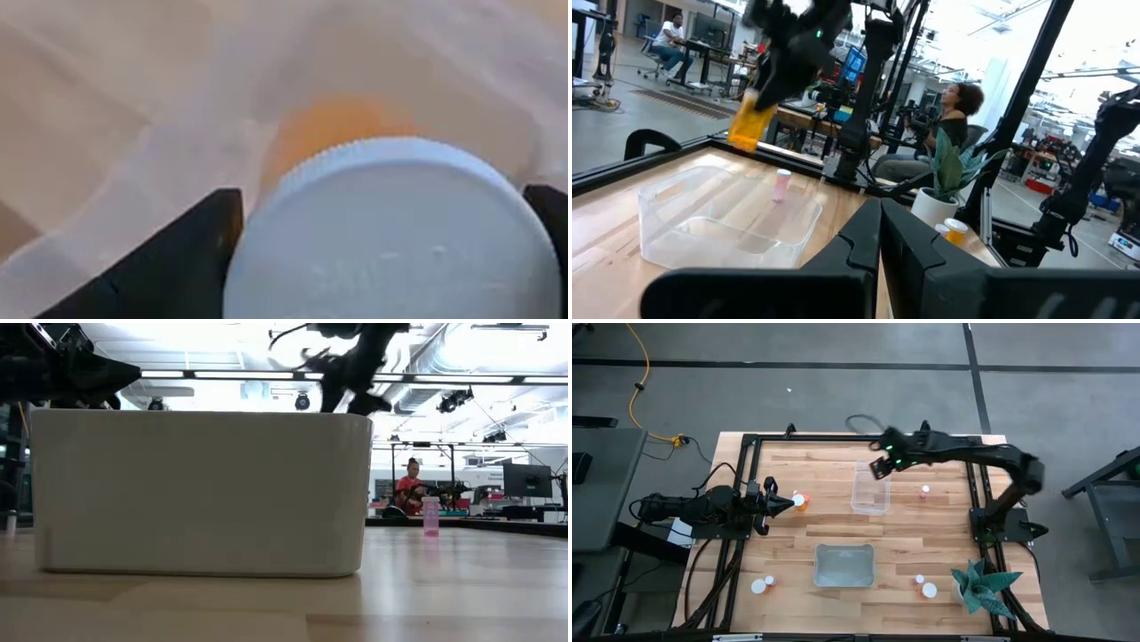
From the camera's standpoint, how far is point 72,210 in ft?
1.08

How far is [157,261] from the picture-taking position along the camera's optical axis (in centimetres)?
8.1

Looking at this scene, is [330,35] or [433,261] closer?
[433,261]

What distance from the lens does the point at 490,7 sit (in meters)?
0.28

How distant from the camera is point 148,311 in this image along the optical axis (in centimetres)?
6.9

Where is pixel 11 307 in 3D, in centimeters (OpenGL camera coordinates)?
(-12.6, -6.8, -33.5)

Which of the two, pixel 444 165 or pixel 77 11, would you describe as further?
pixel 77 11

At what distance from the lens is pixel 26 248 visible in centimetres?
33.5

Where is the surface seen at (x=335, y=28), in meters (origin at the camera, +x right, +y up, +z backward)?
(0.023, 0.059, -0.302)

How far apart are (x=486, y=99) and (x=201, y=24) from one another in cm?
13.4

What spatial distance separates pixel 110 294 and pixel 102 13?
0.924 feet

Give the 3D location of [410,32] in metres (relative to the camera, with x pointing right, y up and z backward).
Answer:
(0.056, 0.056, -0.293)

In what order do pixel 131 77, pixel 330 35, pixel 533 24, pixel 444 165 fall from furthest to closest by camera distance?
pixel 131 77 → pixel 330 35 → pixel 533 24 → pixel 444 165

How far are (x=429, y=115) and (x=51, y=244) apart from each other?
185 mm

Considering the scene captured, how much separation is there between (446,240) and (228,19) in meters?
0.24

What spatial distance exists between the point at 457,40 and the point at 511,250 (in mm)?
214

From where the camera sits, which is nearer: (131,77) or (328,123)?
(328,123)

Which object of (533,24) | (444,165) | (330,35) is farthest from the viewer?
(330,35)

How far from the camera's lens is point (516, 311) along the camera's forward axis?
9.0 cm

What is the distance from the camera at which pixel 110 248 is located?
32.4 cm

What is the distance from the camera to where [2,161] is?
1.120ft

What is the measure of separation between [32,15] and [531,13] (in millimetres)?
238

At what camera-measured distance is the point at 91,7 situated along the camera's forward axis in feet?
1.09
